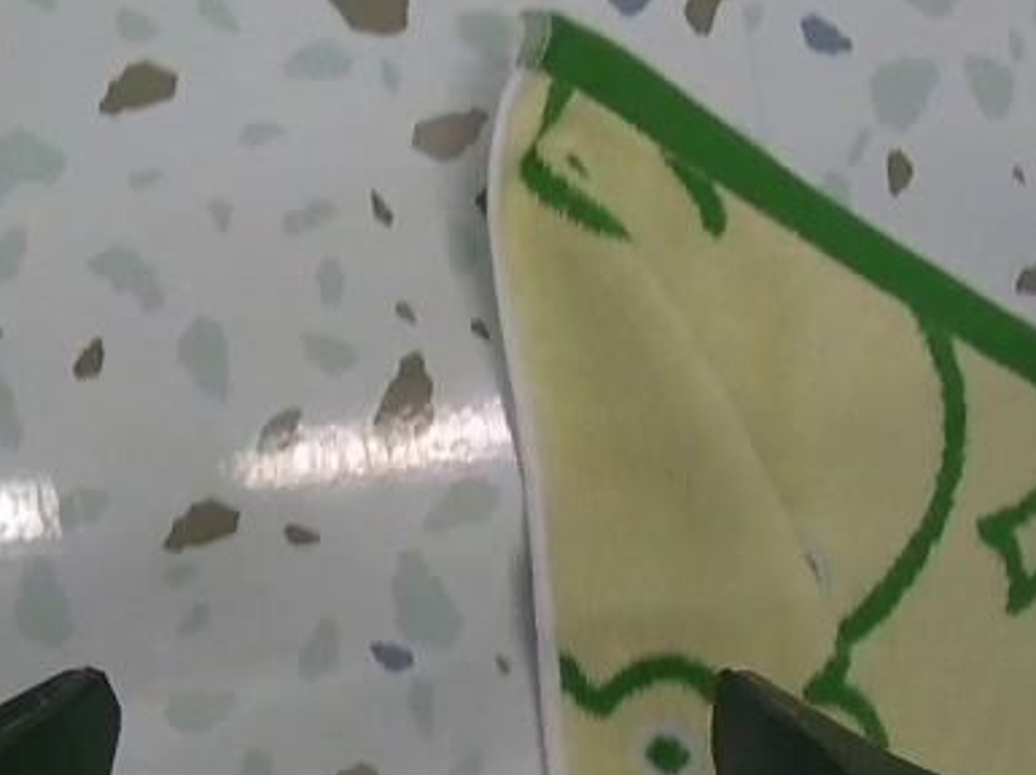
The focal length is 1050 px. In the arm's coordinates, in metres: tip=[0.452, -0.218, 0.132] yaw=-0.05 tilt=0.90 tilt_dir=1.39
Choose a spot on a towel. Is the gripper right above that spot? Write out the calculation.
Towel: pixel (816, 472)
Spot straight below the gripper: (350, 640)
Offset right in the picture ≈ 0.126 m
Offset up in the picture ≈ 0.045 m
Picture right, in the arm's axes = (cos(yaw), sin(yaw)) = (cos(-0.05), sin(-0.05)) = (0.999, -0.050)
Picture up, in the arm's axes = (-sin(yaw), cos(yaw)) = (0.050, 0.999)
Move = offset right × picture right + offset up × picture up = 0.126 × (0.999, -0.050) + 0.045 × (0.050, 0.999) = (0.128, 0.039) m
Target = tip + move = (0.452, -0.218) + (0.128, 0.039) = (0.580, -0.179) m
Length of the move = √(0.128² + 0.039²) = 0.134 m
Lined up (within 0.02 m)? 0.134 ≥ 0.02, so no
